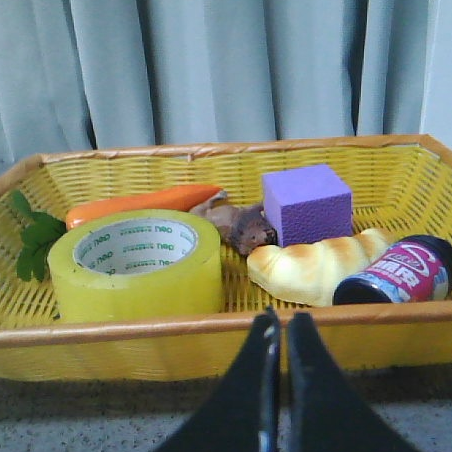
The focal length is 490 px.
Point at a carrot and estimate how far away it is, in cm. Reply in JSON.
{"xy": [180, 197], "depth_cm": 44.5}
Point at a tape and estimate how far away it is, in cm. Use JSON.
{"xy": [140, 264], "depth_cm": 37.9}
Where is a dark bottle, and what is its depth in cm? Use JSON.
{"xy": [418, 269], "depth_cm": 30.0}
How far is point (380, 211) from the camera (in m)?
0.480
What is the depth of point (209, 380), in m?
0.293
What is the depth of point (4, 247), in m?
0.375
